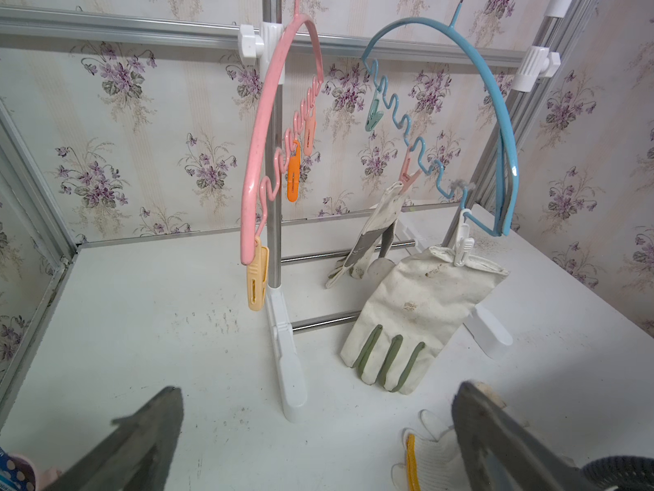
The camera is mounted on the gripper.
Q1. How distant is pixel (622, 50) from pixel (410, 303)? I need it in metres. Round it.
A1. Close to 0.76 metres.

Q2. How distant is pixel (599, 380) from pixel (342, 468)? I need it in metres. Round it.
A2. Close to 0.48 metres.

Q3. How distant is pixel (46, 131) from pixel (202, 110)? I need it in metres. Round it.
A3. Close to 0.26 metres.

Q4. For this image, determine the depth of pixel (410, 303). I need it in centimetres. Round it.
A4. Somewhere near 42 centimetres.

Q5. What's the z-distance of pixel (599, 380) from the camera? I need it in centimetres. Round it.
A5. Looks like 50 centimetres.

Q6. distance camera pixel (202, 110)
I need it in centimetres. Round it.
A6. 53 centimetres or so.

